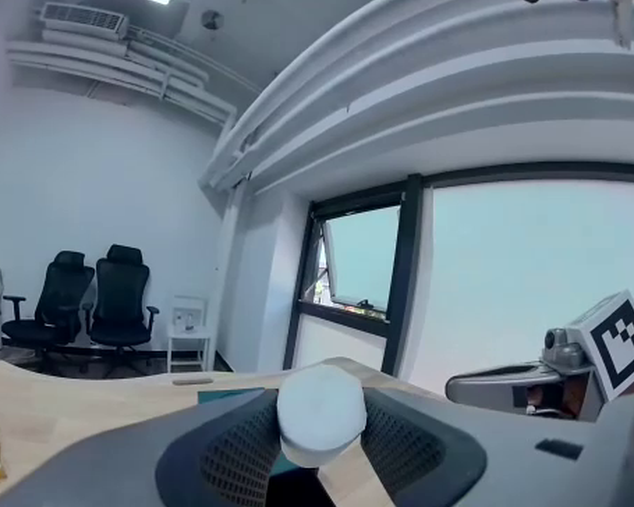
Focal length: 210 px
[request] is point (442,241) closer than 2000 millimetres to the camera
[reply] yes
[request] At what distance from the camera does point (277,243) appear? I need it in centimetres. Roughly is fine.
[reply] 166 centimetres
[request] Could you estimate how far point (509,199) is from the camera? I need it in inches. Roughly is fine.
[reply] 33 inches
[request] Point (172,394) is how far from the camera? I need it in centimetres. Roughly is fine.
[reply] 39 centimetres
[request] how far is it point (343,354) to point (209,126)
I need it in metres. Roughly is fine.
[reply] 2.88 metres
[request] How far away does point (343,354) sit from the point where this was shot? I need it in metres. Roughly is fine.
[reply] 1.32 metres
